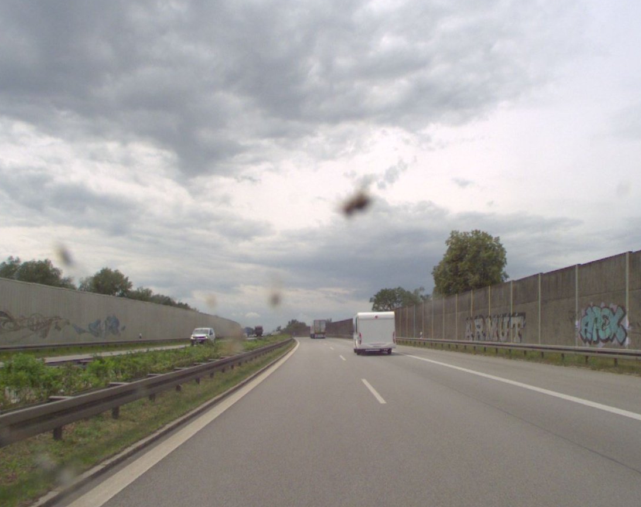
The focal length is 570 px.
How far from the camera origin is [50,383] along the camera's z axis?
820 centimetres

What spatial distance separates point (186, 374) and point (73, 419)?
5732 millimetres

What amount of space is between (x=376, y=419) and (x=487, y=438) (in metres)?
2.35

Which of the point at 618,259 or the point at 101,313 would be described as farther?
the point at 101,313

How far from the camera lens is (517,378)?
16.0 metres

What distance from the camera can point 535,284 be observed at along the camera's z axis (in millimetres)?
30312

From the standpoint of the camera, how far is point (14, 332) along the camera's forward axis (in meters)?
34.2

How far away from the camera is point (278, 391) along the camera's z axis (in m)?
14.3

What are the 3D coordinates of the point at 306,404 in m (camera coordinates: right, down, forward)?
(-0.29, 3.15, 11.63)

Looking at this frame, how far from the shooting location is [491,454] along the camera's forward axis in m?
6.55

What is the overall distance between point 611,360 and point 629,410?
11.5 m

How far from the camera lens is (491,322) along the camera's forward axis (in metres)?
37.0

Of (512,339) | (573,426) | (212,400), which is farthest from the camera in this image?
(512,339)

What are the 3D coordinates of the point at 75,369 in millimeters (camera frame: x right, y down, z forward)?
(-4276, 2015, 9749)

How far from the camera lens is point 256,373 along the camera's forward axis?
2036cm

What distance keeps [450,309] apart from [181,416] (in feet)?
130

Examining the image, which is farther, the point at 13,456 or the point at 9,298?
the point at 9,298

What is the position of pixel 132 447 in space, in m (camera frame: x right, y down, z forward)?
(-2.42, 2.49, 7.10)

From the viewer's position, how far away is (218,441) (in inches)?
310

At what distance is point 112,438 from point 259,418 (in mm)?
2966

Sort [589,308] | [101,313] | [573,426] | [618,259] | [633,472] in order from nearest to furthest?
1. [633,472]
2. [573,426]
3. [618,259]
4. [589,308]
5. [101,313]

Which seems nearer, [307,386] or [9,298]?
[307,386]

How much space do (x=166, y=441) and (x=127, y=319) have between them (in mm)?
48633
